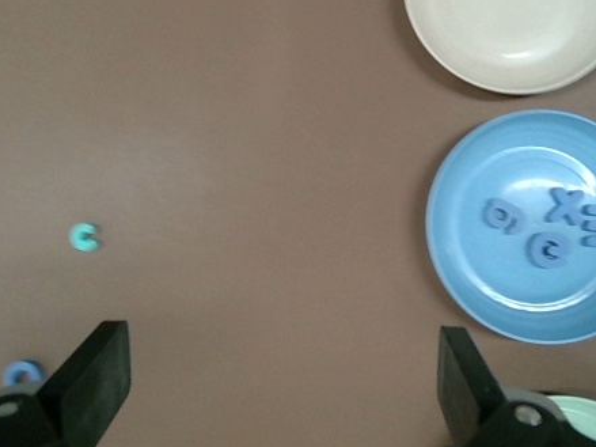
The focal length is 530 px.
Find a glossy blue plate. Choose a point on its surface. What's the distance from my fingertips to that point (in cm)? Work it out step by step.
Where the fingertips would meet: at (284, 351), depth ≈ 16.4 cm
Glossy blue plate: at (547, 227), depth ≈ 45.5 cm
Ahead = object depth - fingertip depth = 45.5 - 16.4 = 29.1 cm
Right of the fingertips ≈ 21.0 cm
Down from the fingertips ≈ 0.3 cm
Straight-line distance = √(ahead² + right² + down²) = √(29.1² + 21.0² + 0.3²) = 35.9 cm
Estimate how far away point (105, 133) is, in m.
0.500
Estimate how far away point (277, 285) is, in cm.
47.3
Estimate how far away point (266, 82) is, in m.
0.493
